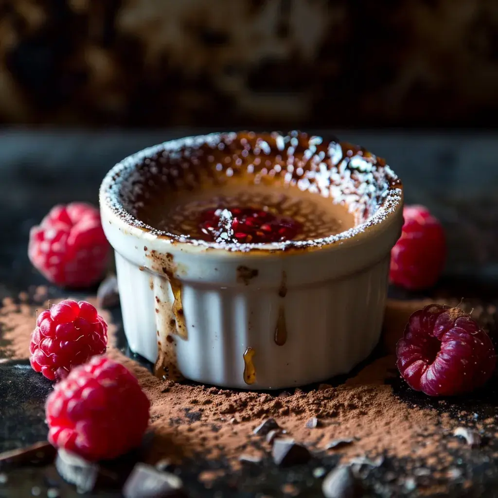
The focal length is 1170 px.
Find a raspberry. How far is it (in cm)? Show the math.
Location: (97, 411)
Endpoints: (48, 437), (140, 388)
Span in the image = sqrt((140 - 48)^2 + (437 - 388)^2) = 104 px
True span ≈ 2.4 cm
Depth = focal length * true span / span in the image = 1170 * 2.4 / 104 = 27.0 cm
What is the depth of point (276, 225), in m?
0.325
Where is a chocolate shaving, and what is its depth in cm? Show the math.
Location: (77, 471)
Endpoints: (57, 455), (95, 485)
Span in the image = sqrt((95 - 57)^2 + (485 - 455)^2) = 48 px
True span ≈ 1.1 cm
Depth = focal length * true span / span in the image = 1170 * 1.1 / 48 = 26.8 cm
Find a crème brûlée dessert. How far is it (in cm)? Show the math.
Location: (252, 256)
Endpoints: (115, 251), (389, 258)
Span in the image = sqrt((389 - 115)^2 + (258 - 251)^2) = 274 px
True span ≈ 7.3 cm
Depth = focal length * true span / span in the image = 1170 * 7.3 / 274 = 31.2 cm
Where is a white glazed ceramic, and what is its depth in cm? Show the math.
Location: (257, 302)
Endpoints: (120, 284), (381, 311)
Span in the image = sqrt((381 - 120)^2 + (311 - 284)^2) = 262 px
True span ≈ 6.9 cm
Depth = focal length * true span / span in the image = 1170 * 6.9 / 262 = 30.8 cm
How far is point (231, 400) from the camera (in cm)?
30.4
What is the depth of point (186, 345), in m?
0.309
